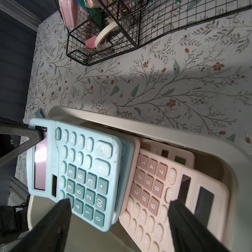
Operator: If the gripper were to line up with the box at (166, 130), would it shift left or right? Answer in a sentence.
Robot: With respect to the fingers, the box at (166, 130) is located on the right.
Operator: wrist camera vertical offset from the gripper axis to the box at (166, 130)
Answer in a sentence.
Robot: According to the wrist camera, the box at (166, 130) sits relative to the claw's center line at 1.0 in up.
